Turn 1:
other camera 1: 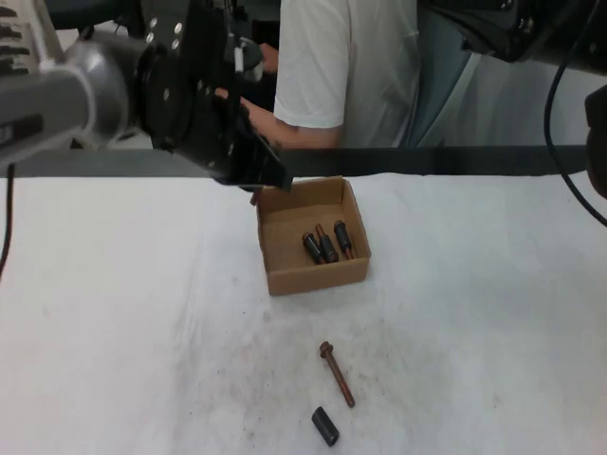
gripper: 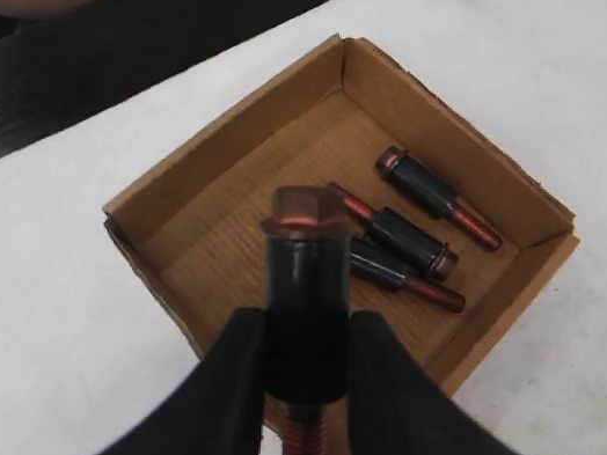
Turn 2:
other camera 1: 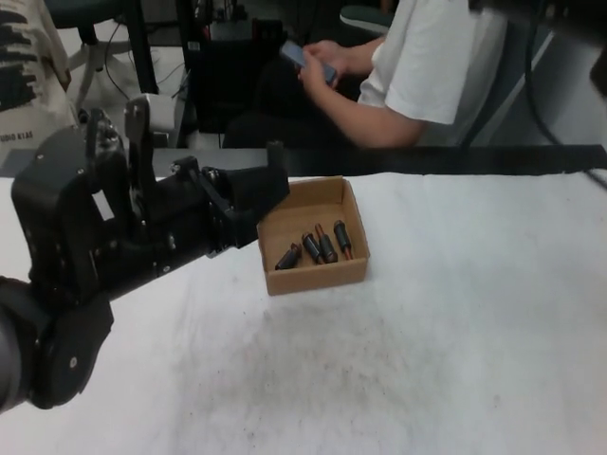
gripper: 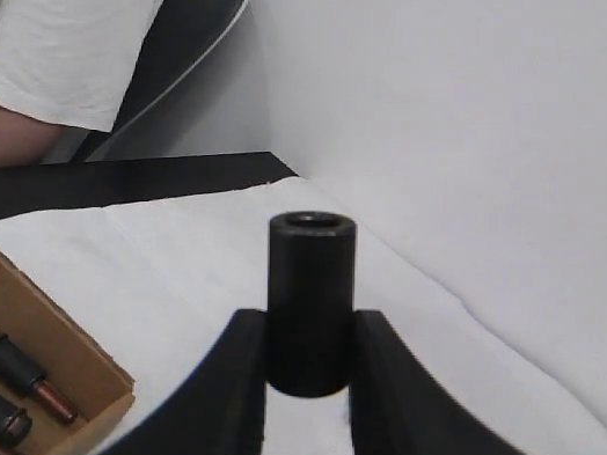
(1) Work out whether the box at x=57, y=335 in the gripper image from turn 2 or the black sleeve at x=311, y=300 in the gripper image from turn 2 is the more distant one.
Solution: box
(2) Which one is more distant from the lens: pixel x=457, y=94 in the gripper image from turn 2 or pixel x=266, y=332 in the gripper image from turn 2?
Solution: pixel x=457, y=94 in the gripper image from turn 2
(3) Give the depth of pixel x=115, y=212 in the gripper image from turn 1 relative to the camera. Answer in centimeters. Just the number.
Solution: 24.6
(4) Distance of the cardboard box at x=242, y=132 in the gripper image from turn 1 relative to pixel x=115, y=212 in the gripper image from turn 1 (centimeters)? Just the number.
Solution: 7.6
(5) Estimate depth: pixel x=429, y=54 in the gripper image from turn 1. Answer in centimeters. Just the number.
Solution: 33.7
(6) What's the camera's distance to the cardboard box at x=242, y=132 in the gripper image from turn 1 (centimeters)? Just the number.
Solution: 28.4
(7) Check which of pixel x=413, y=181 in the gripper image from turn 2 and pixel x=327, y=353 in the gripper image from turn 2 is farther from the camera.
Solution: pixel x=413, y=181 in the gripper image from turn 2
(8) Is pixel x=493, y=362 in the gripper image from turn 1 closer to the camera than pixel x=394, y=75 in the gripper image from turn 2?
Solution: yes
